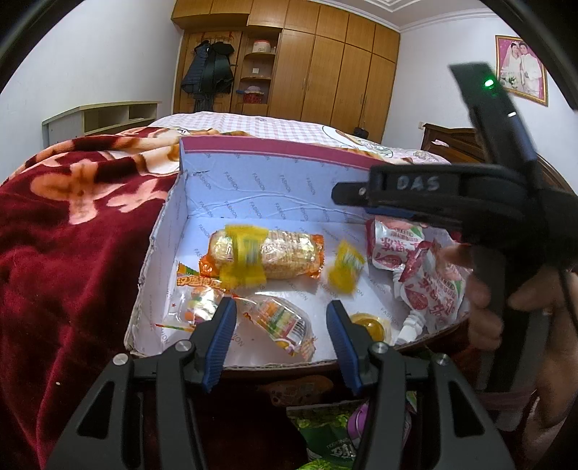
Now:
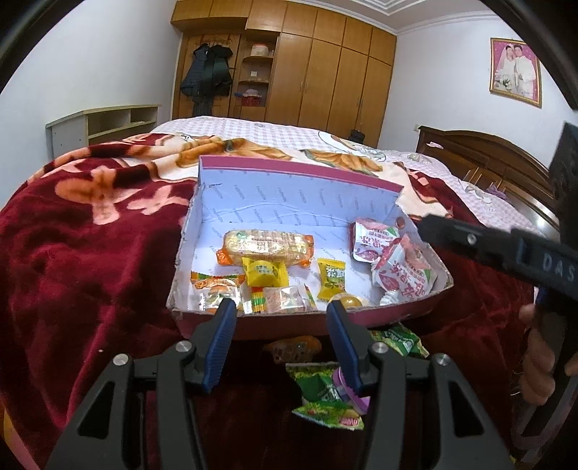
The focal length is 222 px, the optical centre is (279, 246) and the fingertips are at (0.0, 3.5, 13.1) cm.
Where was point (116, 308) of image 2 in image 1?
[75, 331]
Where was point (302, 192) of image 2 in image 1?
[310, 181]
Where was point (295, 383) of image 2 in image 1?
[299, 433]
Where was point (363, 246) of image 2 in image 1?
[385, 250]
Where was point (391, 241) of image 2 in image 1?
[416, 244]
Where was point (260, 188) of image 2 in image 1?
[257, 176]
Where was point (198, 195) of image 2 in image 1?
[179, 186]
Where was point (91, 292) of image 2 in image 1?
[52, 308]
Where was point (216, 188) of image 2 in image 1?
[202, 176]
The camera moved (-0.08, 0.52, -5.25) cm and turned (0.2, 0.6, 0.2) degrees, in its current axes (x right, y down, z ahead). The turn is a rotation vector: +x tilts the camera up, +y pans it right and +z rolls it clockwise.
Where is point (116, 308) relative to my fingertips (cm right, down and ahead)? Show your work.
Same point in image 1: (75, 331)
Lens distortion: too large to triangulate
Depth ≈ 13.8 cm
Right of the camera ≈ -13.2 cm
Down from the camera ≈ 5.0 cm
Offset = (right, down, depth) - fingertips = (-13.2, 5.0, 13.8) - (0.0, 3.5, 13.1) = (-13.2, 1.5, 0.7) cm
Between the fingers? no
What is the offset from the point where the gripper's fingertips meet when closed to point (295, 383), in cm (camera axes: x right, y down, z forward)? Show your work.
Same point in image 1: (299, 433)
Lens distortion: too large to triangulate
Depth ≈ 15.9 cm
Right of the camera ≈ 1.4 cm
Down from the camera ≈ 11.3 cm
Offset = (right, down, depth) - fingertips = (1.4, 11.3, 15.9) - (0.0, 3.5, 13.1) = (1.4, 7.8, 2.8) cm
Between the fingers? no
